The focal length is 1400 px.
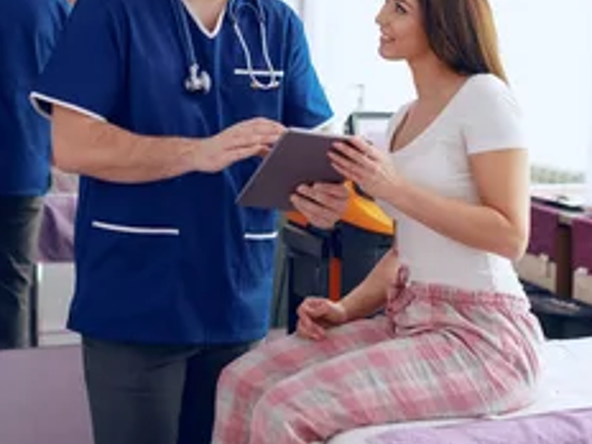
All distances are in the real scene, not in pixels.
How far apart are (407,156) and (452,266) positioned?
0.22m

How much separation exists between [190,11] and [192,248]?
43 centimetres

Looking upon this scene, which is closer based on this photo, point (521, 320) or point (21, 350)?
point (521, 320)

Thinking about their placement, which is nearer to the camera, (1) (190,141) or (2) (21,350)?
(1) (190,141)

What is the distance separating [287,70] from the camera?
2707mm

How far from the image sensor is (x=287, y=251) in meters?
3.78

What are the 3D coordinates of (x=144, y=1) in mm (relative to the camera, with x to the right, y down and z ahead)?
(-270, -393, 2483)

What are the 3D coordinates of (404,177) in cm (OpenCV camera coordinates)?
(20, -8, 255)

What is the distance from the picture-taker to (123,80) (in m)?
2.48

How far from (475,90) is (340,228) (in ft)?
3.63

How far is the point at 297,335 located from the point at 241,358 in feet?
0.51

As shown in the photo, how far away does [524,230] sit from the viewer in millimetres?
2490

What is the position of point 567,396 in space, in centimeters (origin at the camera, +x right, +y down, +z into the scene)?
(52, 33, 267)

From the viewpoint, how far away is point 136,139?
7.97ft

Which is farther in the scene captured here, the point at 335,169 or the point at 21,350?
the point at 21,350

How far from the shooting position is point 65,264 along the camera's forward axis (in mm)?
3522

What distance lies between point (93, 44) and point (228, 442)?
0.75 meters

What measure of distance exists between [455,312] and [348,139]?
375 mm

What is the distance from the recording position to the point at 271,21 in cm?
266

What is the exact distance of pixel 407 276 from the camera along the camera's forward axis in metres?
2.63

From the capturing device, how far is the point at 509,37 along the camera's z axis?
4096mm
